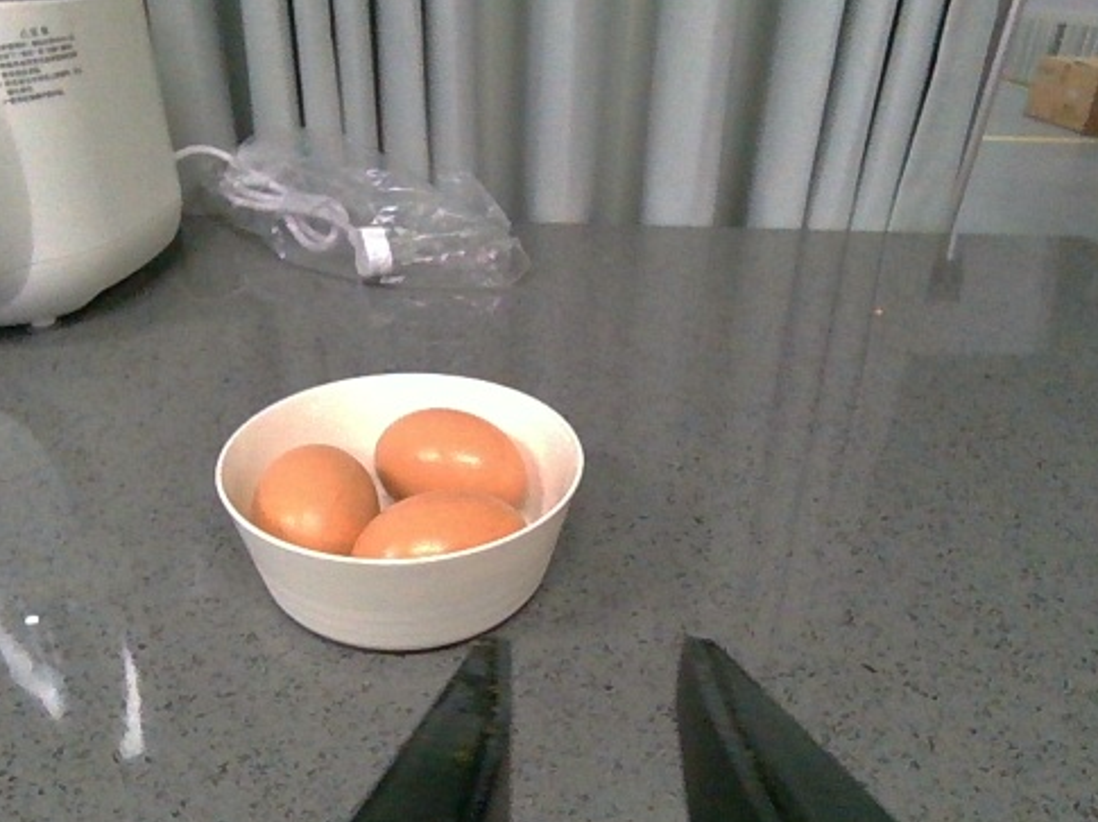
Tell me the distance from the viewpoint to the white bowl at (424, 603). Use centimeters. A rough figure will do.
About 26 cm from the camera.
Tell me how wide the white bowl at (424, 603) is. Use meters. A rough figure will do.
Something like 0.11 m.
